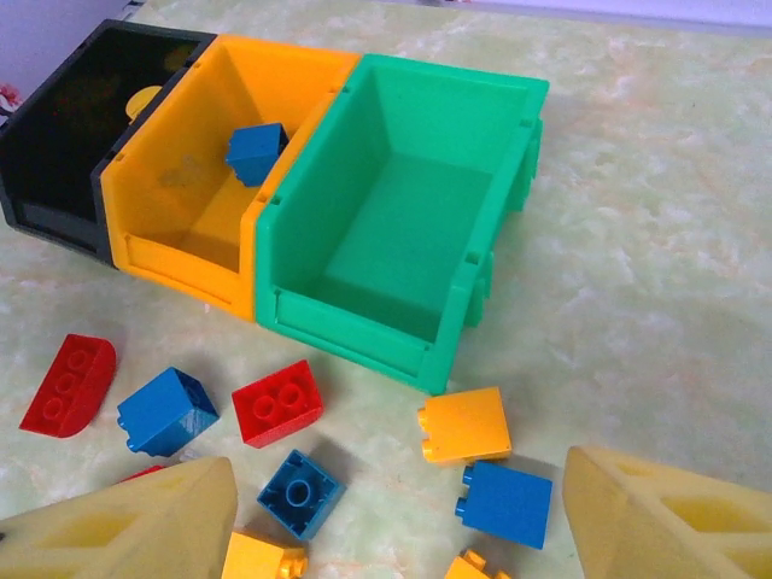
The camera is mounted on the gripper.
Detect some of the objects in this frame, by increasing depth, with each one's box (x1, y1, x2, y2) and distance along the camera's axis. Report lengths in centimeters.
1. blue toy block: [455, 461, 552, 549]; 22.7 cm
2. yellow toy block: [417, 387, 511, 464]; 23.3 cm
3. blue toy block: [257, 450, 345, 540]; 24.8 cm
4. blue toy block: [117, 368, 218, 457]; 26.5 cm
5. red toy block: [232, 361, 323, 449]; 26.6 cm
6. red toy block: [19, 334, 117, 438]; 29.5 cm
7. green plastic bin: [256, 55, 549, 394]; 32.4 cm
8. blue toy block: [226, 123, 288, 187]; 34.3 cm
9. orange plastic bin: [100, 35, 359, 321]; 34.7 cm
10. black plastic bin: [0, 21, 216, 265]; 36.9 cm

